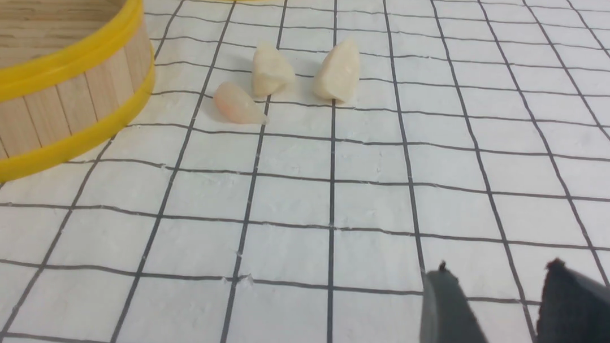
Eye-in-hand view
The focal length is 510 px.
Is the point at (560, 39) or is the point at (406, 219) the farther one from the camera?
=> The point at (560, 39)
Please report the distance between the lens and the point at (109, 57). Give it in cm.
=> 31 cm
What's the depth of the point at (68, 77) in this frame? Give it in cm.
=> 29 cm
